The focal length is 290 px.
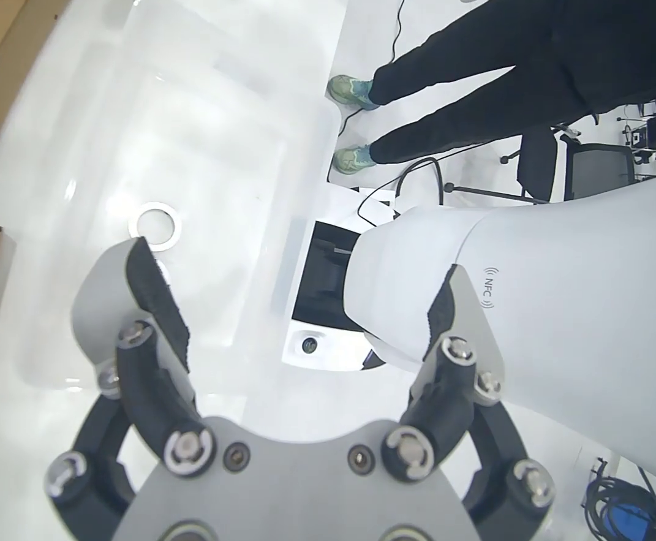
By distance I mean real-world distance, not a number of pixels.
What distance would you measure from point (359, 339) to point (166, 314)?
943 millimetres

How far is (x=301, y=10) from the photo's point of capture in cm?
35.6

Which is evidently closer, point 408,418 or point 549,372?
point 408,418

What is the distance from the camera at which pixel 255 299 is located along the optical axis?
1.168 ft

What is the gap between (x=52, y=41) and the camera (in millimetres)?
212

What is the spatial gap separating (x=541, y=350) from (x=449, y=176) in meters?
1.791

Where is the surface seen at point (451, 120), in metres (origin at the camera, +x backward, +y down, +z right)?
(-0.897, -0.459, 0.380)

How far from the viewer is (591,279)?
224mm

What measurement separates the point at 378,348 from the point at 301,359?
47.2 cm

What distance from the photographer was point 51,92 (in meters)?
0.218

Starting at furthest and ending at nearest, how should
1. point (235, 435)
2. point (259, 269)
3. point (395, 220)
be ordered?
point (395, 220), point (259, 269), point (235, 435)

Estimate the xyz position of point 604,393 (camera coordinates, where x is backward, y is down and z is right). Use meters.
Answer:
(-0.212, 0.085, 0.193)

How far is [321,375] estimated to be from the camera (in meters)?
1.358

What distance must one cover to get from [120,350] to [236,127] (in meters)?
0.320

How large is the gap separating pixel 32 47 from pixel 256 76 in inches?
7.51

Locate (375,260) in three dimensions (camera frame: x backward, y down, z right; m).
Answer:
(-0.390, -0.014, 0.062)

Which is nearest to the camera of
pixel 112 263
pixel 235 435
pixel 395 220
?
pixel 235 435

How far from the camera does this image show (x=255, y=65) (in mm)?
242

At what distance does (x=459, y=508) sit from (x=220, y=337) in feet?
1.033

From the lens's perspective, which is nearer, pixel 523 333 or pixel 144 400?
pixel 144 400

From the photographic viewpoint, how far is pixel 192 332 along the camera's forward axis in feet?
1.027

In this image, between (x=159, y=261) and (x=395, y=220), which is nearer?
(x=159, y=261)

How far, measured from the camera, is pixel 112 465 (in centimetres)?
6.6
